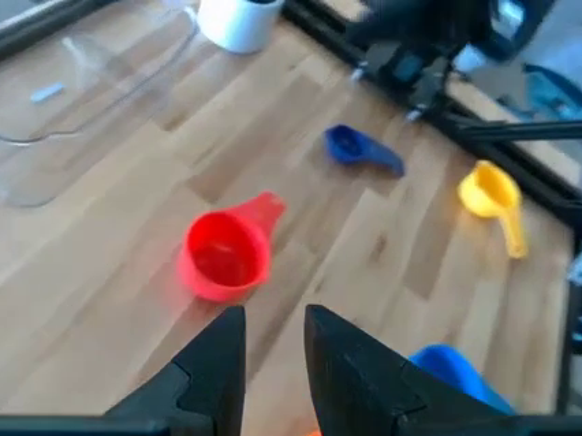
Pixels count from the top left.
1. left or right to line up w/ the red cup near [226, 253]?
Left
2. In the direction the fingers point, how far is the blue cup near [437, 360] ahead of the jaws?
About 27.6 centimeters
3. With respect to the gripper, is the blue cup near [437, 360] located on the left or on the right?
Right
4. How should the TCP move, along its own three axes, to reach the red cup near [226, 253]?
2.5 centimeters to the left, 10.0 centimeters down, 32.0 centimeters forward
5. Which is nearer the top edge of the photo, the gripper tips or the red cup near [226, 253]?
The red cup near [226, 253]
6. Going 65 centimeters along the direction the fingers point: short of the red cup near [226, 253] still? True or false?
False
